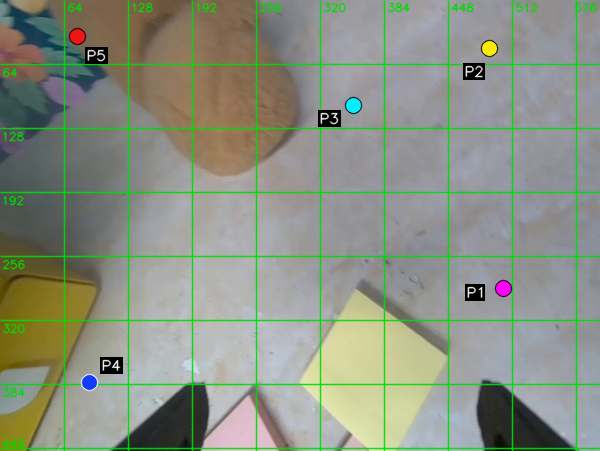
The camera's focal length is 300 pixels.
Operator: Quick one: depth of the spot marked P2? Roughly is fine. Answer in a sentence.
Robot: The spot marked P2 has a depth from the camera of 9 inches.
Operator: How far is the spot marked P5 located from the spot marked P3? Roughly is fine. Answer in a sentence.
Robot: Measured point to point, the spot marked P5 and the spot marked P3 are 10 inches apart.
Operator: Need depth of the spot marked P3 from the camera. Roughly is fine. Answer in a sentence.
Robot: The scene depth at the spot marked P3 is 11 inches.
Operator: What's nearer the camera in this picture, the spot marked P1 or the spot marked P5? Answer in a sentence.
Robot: Of the spot marked P1 and the spot marked P5, the shallower in depth is the spot marked P1.
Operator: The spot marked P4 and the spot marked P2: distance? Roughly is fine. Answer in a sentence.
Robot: The actual distance between the spot marked P4 and the spot marked P2 is close to 19 inches.
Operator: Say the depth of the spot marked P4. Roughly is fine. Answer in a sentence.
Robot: Seen from the camera, the spot marked P4 lies at a depth of 13 inches.
